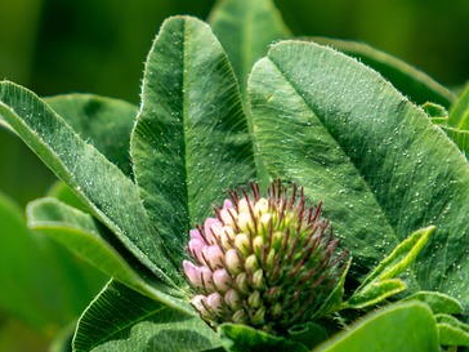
The vector from the pale green floret at (263, 261) to the spot at pixel (200, 98) has a length of 0.023 m.
Measured point to point, the spot at pixel (152, 119) and the spot at pixel (354, 212) are 0.026 m apart.
Measured from the camera, the spot at pixel (188, 67) is 0.203 m away.
Looking through the camera, the pale green floret is about 0.191 m away.
In this image, the depth of the spot at pixel (200, 98) is roughly 0.202 m.
The depth of the spot at pixel (152, 119) is 0.200 m.
